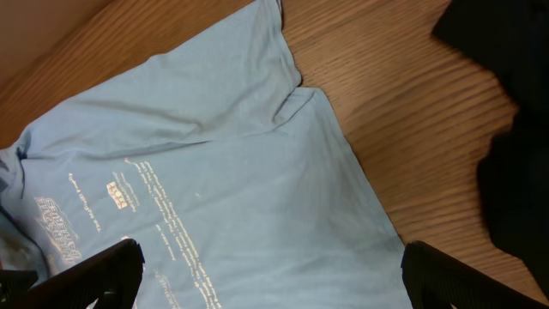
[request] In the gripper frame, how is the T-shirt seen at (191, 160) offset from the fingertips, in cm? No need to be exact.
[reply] left 11 cm, then down 9 cm, then forward 25 cm
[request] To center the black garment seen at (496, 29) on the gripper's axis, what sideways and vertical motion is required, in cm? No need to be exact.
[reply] right 20 cm, then up 7 cm
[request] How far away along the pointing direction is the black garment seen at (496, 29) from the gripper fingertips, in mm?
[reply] 201 mm
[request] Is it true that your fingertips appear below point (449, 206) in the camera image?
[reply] yep
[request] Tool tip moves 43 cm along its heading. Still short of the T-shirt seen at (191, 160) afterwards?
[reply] nope
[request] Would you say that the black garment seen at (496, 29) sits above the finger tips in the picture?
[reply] yep
